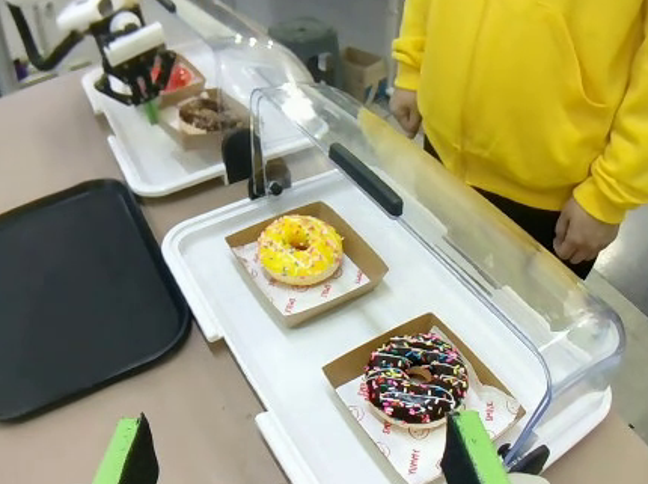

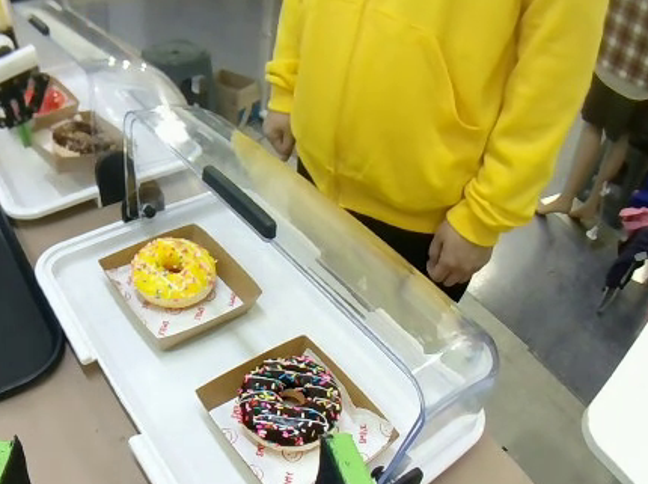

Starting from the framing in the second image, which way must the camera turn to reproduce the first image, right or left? left
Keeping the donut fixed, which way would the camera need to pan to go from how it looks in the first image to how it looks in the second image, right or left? right
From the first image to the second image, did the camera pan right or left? right
